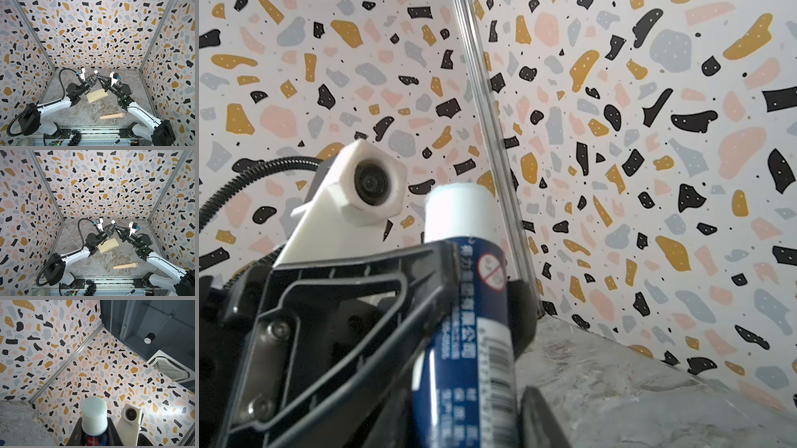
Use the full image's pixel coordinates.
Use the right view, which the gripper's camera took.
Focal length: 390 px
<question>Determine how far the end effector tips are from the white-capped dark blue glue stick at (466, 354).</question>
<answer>About 19 mm from the white-capped dark blue glue stick at (466, 354).</answer>
